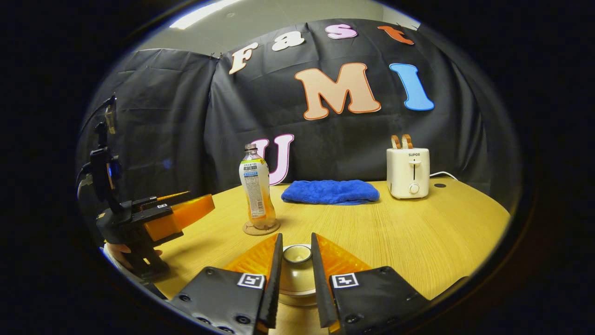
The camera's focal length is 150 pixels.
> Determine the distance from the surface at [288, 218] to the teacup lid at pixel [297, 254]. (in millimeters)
258mm
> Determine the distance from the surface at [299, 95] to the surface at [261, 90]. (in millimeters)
281mm
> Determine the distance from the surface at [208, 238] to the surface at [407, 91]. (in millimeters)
970mm
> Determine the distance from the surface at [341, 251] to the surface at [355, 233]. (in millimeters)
183mm
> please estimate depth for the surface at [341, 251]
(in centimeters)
10.2cm
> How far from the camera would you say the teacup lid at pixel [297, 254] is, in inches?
4.6in
